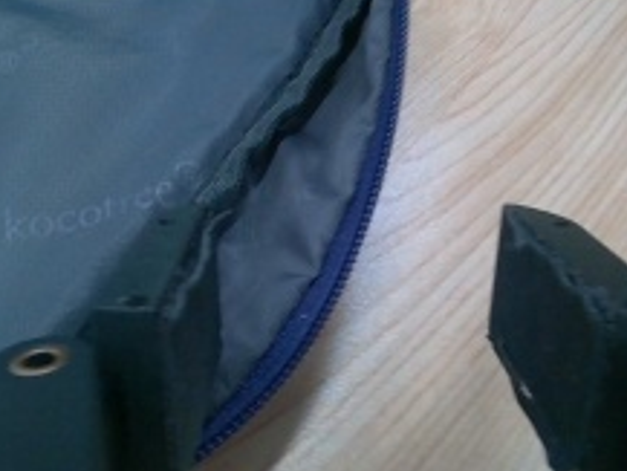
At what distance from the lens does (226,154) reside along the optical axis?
14.4 cm

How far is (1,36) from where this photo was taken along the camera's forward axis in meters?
0.16

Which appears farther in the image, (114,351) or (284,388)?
(284,388)

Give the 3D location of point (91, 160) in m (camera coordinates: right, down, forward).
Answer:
(-0.053, -0.018, 0.150)

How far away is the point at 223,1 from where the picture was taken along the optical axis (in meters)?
0.18

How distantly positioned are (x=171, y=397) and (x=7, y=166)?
95mm

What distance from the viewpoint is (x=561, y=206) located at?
0.533 feet

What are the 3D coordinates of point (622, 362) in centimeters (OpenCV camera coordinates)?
(3.7, 1.5, 7.4)

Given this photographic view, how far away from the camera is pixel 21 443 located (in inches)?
2.41

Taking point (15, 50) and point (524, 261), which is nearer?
point (524, 261)

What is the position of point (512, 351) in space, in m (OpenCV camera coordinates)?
(0.032, 0.018, 0.098)

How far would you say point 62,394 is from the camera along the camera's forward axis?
2.69 inches

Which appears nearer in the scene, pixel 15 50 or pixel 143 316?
pixel 143 316

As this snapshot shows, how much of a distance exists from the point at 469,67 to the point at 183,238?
0.390 feet

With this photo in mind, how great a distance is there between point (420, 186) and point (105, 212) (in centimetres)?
7.7

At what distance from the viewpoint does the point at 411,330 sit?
0.14m

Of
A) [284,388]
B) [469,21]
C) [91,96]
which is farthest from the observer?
[469,21]

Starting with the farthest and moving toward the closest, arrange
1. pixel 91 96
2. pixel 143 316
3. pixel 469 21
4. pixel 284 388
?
pixel 469 21
pixel 91 96
pixel 284 388
pixel 143 316

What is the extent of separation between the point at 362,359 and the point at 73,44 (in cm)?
11.0

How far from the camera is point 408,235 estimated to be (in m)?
0.15

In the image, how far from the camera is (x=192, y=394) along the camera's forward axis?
8.5 cm

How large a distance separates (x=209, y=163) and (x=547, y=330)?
0.282ft

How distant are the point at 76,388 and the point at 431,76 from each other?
5.45 inches
